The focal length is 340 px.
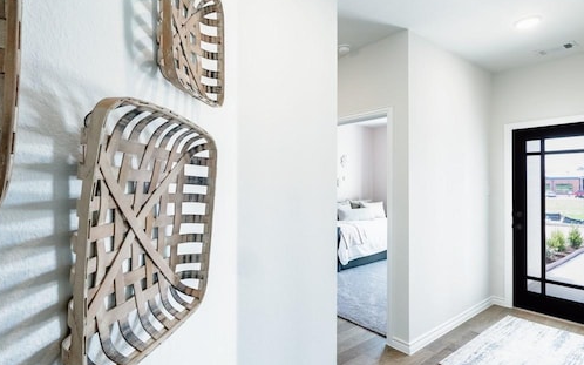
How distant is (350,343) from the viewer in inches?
115

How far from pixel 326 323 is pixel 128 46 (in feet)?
6.30

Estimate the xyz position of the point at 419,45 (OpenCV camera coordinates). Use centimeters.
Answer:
(107, -116, 290)

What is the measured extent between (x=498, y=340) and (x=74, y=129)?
3568 millimetres

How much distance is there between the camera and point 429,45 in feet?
9.91

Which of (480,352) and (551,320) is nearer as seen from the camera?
(480,352)

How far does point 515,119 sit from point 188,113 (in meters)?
3.91

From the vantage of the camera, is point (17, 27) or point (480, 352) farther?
point (480, 352)

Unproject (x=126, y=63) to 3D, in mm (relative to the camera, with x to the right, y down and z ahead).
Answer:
(-360, -256, 727)

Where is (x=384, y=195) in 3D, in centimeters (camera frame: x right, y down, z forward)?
(213, 30, 799)

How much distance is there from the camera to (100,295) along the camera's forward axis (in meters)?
0.60

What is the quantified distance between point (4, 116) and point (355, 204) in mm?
6570

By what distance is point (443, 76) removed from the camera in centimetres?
319

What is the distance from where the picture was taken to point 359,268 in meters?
5.25

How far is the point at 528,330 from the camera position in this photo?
323 centimetres

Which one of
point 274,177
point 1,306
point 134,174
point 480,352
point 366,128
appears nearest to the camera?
point 1,306

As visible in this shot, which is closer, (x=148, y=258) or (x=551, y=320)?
(x=148, y=258)

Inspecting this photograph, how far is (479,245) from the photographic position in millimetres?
3713

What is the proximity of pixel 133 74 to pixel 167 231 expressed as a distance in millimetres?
373

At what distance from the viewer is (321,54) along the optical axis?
2.13 m

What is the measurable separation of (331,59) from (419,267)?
1.83 m

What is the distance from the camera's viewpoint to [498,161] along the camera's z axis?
12.6 ft

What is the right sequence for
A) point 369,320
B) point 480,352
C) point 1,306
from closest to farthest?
point 1,306, point 480,352, point 369,320
